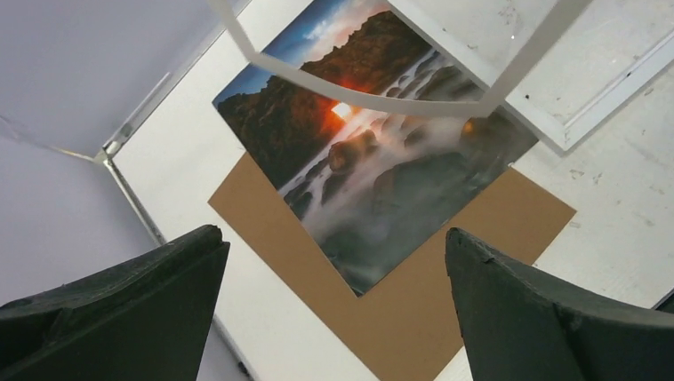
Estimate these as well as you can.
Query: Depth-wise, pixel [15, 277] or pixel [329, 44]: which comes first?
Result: For pixel [15, 277] versus pixel [329, 44], closer to the camera is pixel [15, 277].
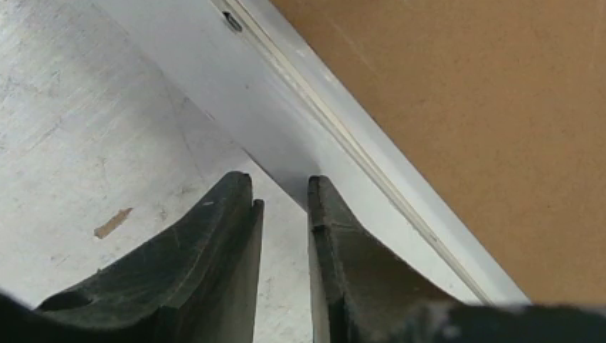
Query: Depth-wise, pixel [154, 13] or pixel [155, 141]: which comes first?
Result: For pixel [154, 13] versus pixel [155, 141], closer to the camera is pixel [154, 13].
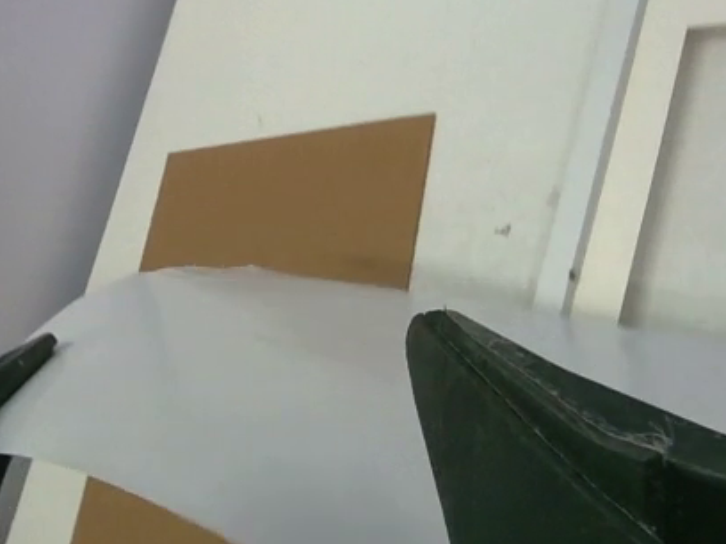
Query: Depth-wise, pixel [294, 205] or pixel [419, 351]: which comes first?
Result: For pixel [294, 205] versus pixel [419, 351], closer to the camera is pixel [419, 351].
